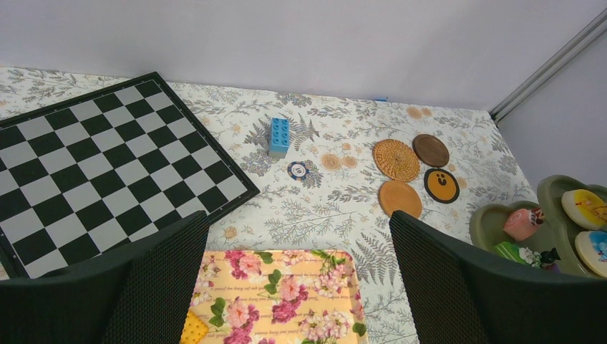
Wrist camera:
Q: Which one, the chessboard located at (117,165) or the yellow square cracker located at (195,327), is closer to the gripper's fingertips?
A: the yellow square cracker
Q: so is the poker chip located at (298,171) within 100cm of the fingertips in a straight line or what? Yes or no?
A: yes
